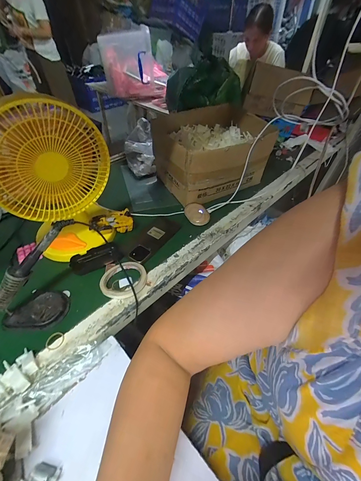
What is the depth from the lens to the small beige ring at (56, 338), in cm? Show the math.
Edges: (46, 341), (63, 341)
True size across the view ≈ 3.1 cm
Size in pixels = 63 − 46 = 17 px
Focal length ≈ 220 px
Depth = focal length × true size ÷ size in pixels = 220 × 3.1 ÷ 17 = 40.1 cm
